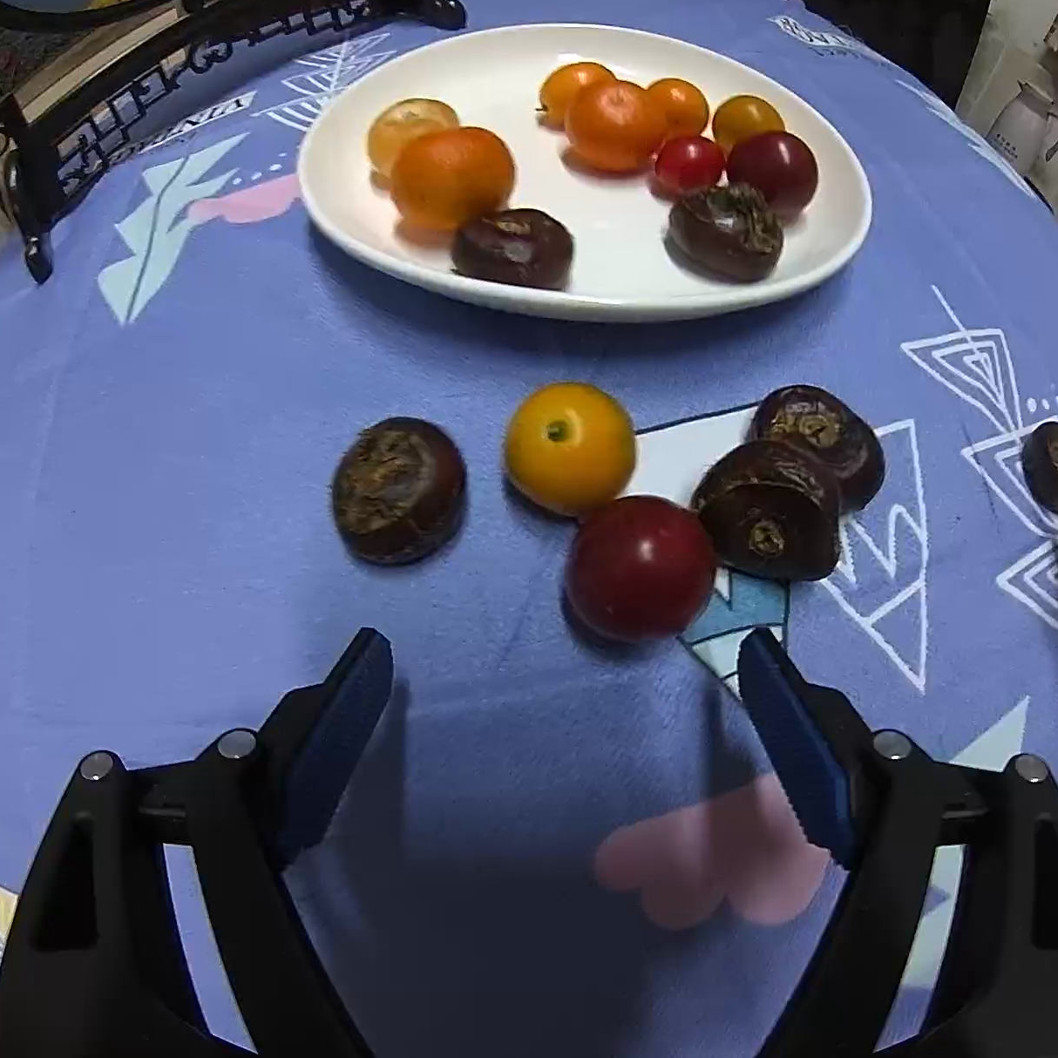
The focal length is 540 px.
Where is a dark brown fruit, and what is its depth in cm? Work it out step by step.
Location: (398, 485)
Edges: (399, 417), (399, 563)
Apparent size = 563 − 417 = 146 px
Real size ≈ 4.0 cm
Distance from the camera = focal length × real size ÷ apparent size = 540 × 4.0 ÷ 146 = 14.8 cm
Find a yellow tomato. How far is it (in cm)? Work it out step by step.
Location: (568, 446)
Edges: (517, 409), (624, 486)
Apparent size = √((624 − 517)² + (486 − 409)²) = 132 px
Real size ≈ 3.4 cm
Distance from the camera = focal length × real size ÷ apparent size = 540 × 3.4 ÷ 132 = 13.9 cm
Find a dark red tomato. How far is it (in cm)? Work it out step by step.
Location: (640, 568)
Edges: (569, 557), (712, 582)
Apparent size = √((712 − 569)² + (582 − 557)²) = 145 px
Real size ≈ 3.5 cm
Distance from the camera = focal length × real size ÷ apparent size = 540 × 3.5 ÷ 145 = 13.0 cm
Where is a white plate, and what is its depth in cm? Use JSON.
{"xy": [626, 276], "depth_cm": 18.2}
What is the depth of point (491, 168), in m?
0.158
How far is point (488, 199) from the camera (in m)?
0.163
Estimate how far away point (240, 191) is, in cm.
21.6
